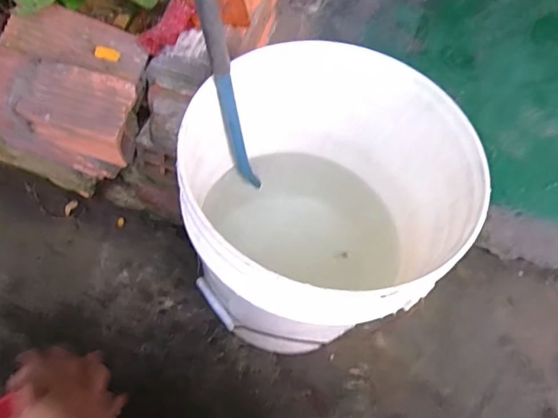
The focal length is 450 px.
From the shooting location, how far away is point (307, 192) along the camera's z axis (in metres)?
0.72

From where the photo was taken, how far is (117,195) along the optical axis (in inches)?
29.86

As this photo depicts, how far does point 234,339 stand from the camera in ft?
2.32

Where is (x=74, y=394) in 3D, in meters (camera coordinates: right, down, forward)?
(-0.203, 0.184, 0.434)

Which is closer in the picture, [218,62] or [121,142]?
[218,62]

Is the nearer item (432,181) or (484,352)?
(432,181)

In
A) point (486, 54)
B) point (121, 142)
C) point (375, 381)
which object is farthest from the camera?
point (486, 54)

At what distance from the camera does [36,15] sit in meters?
0.53

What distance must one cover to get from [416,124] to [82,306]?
0.56 m

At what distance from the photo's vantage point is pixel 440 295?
2.522 feet

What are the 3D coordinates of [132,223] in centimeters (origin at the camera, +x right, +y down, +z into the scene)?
(-25.8, 2.6, 77.9)

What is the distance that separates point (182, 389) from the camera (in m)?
0.66

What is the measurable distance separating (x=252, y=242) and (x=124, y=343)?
251mm

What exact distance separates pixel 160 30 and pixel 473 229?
427 millimetres

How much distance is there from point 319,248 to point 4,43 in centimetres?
52.2

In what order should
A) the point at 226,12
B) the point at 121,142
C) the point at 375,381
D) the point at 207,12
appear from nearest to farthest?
the point at 207,12
the point at 121,142
the point at 226,12
the point at 375,381

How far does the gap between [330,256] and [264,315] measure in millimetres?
201

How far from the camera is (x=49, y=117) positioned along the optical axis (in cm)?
49.8

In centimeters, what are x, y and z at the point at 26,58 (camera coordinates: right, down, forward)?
(-29.9, -17.9, 51.4)

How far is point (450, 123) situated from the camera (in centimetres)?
53.7

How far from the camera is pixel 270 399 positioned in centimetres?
67.6

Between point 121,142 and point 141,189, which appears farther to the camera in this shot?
point 141,189

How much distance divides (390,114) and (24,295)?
23.79 inches
